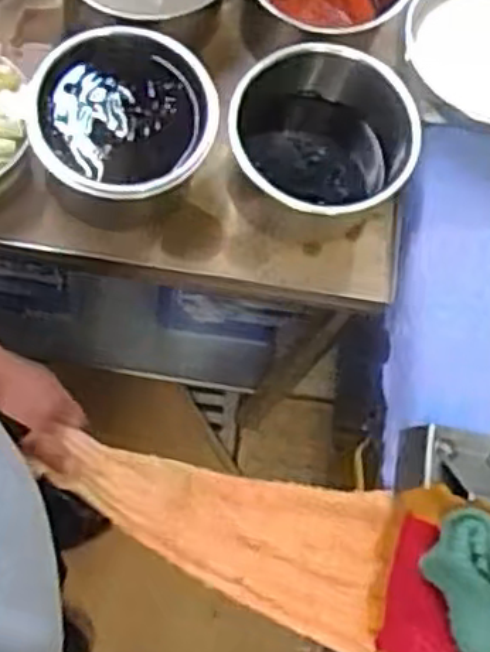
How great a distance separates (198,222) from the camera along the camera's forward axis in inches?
32.85

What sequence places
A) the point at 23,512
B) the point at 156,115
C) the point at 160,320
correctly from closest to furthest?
1. the point at 23,512
2. the point at 156,115
3. the point at 160,320

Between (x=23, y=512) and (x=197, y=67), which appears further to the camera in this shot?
(x=197, y=67)

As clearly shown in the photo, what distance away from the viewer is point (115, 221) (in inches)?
32.97

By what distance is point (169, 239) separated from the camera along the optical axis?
32.70 inches

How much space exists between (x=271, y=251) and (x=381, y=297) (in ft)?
0.347

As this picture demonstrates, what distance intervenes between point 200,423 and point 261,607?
753 millimetres

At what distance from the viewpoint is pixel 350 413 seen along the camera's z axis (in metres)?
1.577

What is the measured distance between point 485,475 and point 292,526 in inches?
6.57

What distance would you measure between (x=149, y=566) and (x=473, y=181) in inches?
33.89

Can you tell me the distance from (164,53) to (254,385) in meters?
0.650

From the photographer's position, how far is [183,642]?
142.4 cm

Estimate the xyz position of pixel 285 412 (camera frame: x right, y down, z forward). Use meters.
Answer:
(0.065, 0.140, 1.565)

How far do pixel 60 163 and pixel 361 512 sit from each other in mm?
386

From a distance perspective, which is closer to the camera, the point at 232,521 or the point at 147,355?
the point at 232,521

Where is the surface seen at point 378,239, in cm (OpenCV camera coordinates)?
(12.1, -8.0, 84.8)

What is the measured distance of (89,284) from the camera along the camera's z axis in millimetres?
1253

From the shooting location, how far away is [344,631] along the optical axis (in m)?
0.780

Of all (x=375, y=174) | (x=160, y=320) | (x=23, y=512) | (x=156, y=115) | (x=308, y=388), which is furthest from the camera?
(x=308, y=388)

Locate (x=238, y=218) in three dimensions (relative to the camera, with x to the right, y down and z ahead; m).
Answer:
(-0.006, -0.099, 0.844)

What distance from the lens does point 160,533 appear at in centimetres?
79.6

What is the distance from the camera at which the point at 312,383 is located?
5.214 feet

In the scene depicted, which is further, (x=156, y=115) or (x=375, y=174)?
(x=375, y=174)
